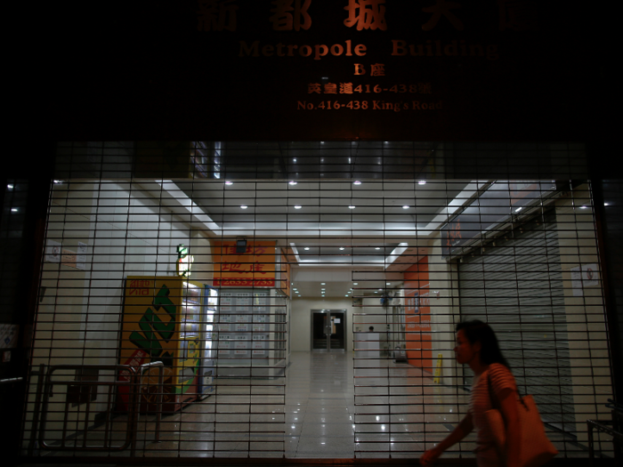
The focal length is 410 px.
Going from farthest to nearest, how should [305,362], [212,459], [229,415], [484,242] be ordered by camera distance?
[305,362] → [484,242] → [229,415] → [212,459]

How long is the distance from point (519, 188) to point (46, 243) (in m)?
5.33

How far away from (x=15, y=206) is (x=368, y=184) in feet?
13.4

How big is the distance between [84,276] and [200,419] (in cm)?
232

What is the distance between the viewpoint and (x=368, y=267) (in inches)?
558

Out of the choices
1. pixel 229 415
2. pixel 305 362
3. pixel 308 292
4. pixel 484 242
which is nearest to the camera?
pixel 229 415

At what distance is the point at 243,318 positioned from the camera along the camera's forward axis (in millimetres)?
10273

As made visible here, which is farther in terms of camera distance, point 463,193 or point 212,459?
point 463,193

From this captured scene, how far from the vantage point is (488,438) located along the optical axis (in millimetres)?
1716

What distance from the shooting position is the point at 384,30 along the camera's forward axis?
3.47 meters

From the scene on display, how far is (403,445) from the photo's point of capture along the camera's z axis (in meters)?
4.08

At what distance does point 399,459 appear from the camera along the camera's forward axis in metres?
3.32

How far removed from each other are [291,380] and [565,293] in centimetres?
656

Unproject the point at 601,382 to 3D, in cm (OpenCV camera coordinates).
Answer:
(274, 141, 391)

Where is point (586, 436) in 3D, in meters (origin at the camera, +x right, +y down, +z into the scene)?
(2.76, 2.04, 4.16)

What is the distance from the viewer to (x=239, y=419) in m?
5.38

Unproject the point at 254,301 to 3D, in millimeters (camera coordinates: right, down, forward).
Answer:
(-1399, 1697, 10234)

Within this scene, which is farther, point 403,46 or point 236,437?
point 236,437

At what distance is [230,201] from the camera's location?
7.24 m

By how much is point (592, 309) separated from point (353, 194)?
3.70m

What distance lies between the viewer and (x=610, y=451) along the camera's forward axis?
3.52 m

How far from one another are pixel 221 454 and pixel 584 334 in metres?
3.73

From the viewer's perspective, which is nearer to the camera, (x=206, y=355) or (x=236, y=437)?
(x=236, y=437)
